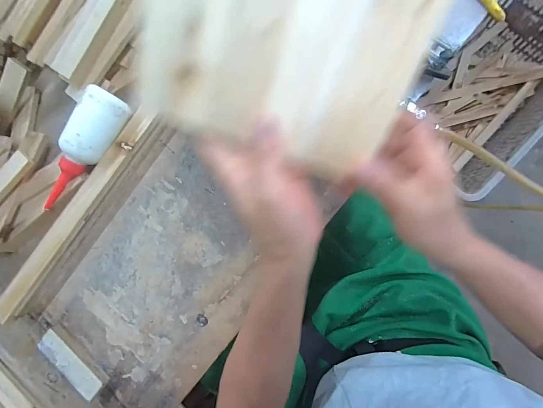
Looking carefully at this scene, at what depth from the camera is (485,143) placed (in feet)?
3.142

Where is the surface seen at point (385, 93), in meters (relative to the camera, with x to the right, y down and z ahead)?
(0.085, -0.082, 0.215)

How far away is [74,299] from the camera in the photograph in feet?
1.414

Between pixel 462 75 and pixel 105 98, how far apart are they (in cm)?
99.3

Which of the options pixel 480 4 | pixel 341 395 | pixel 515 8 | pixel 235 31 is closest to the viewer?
pixel 235 31

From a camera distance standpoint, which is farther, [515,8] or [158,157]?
[515,8]

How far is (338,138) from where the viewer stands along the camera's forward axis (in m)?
0.233

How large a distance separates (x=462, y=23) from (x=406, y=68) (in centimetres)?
26.4

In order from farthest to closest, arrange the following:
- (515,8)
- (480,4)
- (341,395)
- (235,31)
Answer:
1. (515,8)
2. (480,4)
3. (341,395)
4. (235,31)

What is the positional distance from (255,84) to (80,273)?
38.1cm

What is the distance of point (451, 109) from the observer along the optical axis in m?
0.915

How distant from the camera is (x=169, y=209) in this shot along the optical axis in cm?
41.8

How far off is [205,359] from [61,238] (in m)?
0.253

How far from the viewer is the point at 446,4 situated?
19.3cm

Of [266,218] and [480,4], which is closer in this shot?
[266,218]

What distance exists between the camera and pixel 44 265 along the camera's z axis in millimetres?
416

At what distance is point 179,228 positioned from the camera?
0.412 m

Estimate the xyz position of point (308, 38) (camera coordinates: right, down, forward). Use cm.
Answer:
(2.7, -12.0, 21.1)

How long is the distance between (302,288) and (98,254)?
1.036 ft

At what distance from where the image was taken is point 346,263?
0.473 metres

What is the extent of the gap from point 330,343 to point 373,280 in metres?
0.105

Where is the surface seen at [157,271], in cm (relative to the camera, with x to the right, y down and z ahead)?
(-15.6, 9.1, 41.5)

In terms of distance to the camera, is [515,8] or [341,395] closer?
[341,395]
